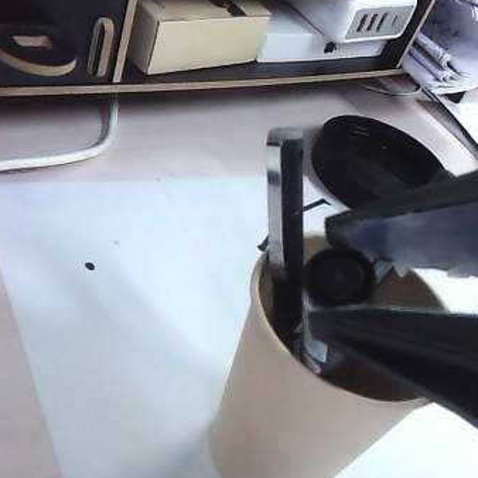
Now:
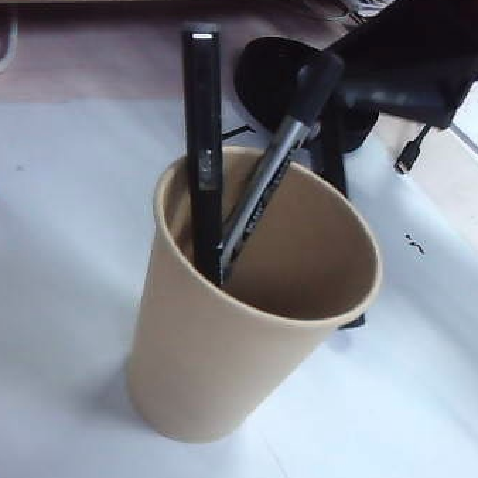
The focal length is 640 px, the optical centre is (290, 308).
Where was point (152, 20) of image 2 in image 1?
[237, 102]
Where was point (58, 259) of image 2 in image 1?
[149, 327]
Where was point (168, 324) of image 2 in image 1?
[254, 397]
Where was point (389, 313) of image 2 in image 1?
hidden
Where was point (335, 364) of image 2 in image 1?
[410, 435]
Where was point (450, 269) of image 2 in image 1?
out of view
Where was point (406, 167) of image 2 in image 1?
out of view
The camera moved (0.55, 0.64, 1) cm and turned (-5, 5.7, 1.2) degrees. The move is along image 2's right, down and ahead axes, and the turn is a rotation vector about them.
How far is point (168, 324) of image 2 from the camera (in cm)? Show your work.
Same point in image 1: (254, 397)
Lens distortion: small
Without the rotation = (254, 397) rotated by (5, -5.7, -1.2) degrees = (191, 343)
Shift in x = 191 - 168 = 23 px
Pixels from centre = 191 - 290 = -99 px
Depth = (focal length * move right - pixels from centre * move ahead) / shift = (640 * 0.55 - (-99) * 1) / 23 = (352 - (-99)) / 23 = 451 / 23 = 19.6 cm
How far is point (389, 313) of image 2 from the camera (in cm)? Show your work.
Same point in image 1: hidden, so can't triangulate
Depth ~ 34.4 cm
